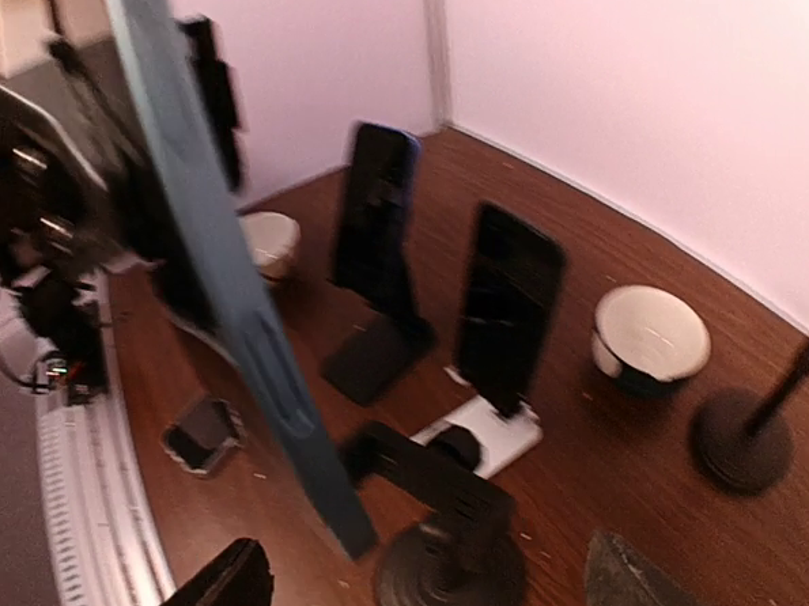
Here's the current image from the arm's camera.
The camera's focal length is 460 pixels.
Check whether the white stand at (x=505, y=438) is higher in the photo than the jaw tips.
yes
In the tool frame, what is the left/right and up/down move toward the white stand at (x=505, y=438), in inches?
right: 2.8 inches, then down: 6.6 inches
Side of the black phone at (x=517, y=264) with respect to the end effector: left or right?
right
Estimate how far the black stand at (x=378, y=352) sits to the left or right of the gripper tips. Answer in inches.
left: 1.8 inches
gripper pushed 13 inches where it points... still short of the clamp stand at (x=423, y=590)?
no
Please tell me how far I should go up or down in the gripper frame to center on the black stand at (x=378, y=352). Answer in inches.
down: 5.3 inches
